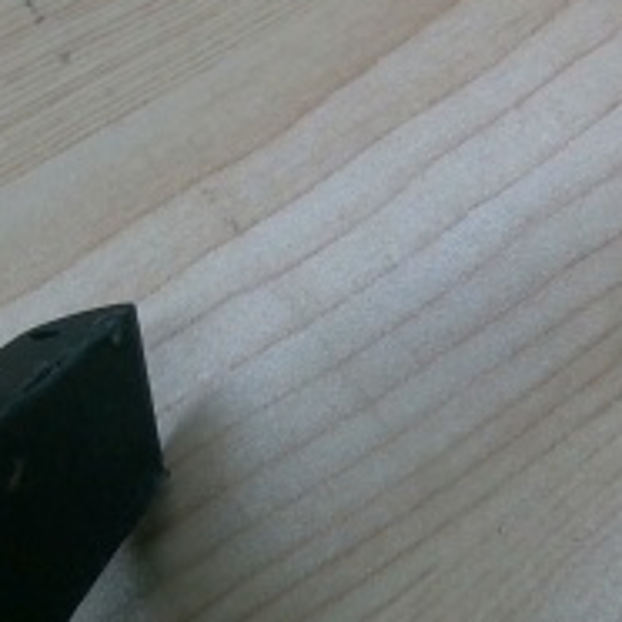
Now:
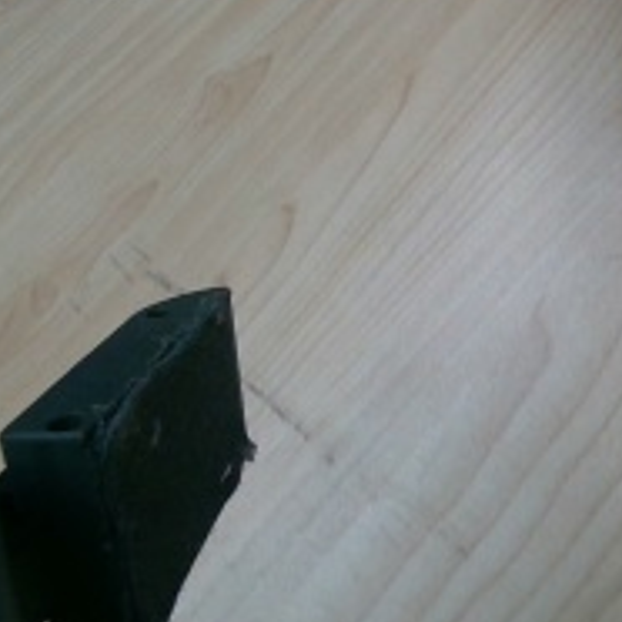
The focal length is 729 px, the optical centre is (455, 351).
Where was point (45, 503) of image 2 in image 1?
on the gripper
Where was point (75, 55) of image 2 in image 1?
out of view
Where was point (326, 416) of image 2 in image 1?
[134, 1]
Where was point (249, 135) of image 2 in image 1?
out of view
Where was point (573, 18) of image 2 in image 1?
out of view
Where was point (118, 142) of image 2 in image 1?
out of view
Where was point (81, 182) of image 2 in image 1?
out of view
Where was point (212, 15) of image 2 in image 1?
out of view
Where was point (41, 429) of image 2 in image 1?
on the gripper
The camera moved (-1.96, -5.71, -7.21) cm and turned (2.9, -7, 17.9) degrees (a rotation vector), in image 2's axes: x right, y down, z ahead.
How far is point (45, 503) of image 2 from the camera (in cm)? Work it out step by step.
In image 1: it moves with the camera, so can't triangulate
Estimated depth: about 6.9 cm
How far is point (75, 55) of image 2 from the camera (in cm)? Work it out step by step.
In image 1: out of view, so can't triangulate
Estimated depth: about 31.9 cm
